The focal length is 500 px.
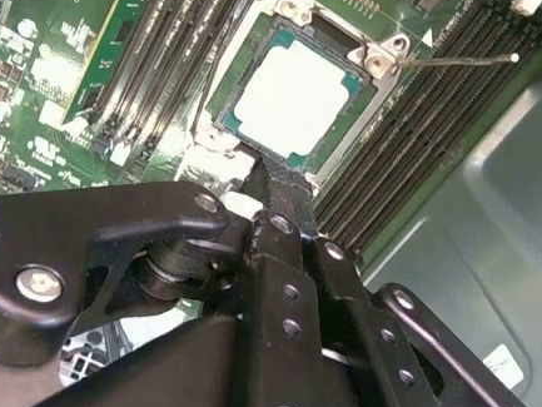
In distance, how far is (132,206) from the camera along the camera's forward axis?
0.317ft

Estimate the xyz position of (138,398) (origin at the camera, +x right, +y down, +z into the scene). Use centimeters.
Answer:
(-1.7, 2.5, 6.1)

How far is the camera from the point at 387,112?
245 millimetres

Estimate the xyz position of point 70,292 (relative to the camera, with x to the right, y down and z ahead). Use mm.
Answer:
(-28, 13, 68)

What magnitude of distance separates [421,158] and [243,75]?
98mm

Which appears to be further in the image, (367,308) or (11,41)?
(11,41)

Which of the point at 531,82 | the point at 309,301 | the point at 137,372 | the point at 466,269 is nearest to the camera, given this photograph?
the point at 137,372

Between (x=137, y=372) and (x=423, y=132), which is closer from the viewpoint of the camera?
(x=137, y=372)

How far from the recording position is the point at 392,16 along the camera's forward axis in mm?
225

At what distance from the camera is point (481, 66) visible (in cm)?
23.4

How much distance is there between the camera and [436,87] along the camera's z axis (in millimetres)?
238

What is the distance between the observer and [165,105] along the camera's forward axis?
23.8 cm

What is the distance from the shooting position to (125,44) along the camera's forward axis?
0.219 meters

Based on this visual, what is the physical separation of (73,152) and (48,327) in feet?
0.677

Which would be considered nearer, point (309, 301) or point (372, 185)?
point (309, 301)

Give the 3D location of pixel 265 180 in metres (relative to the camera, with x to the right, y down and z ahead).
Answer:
(-0.002, -0.007, 0.151)

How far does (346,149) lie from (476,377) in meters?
0.162

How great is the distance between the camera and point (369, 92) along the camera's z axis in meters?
0.239

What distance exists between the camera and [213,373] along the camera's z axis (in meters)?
0.072

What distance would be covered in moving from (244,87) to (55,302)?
180 millimetres

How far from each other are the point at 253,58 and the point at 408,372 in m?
0.175

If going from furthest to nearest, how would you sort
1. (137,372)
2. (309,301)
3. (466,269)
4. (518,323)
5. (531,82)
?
(531,82)
(466,269)
(518,323)
(309,301)
(137,372)

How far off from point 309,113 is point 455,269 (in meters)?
0.096
